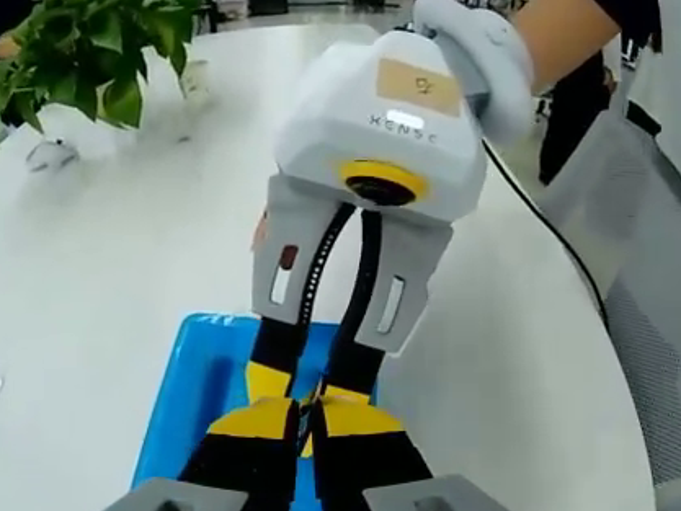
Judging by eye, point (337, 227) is 152 mm from the camera.
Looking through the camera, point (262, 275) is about 148 mm away.
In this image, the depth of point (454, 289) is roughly 290 mm.
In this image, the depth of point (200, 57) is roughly 902 mm.
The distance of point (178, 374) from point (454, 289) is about 228 mm.
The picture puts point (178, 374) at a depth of 180 mm.
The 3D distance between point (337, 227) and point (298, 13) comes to 6173 mm.
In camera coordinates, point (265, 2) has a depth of 4681 mm.
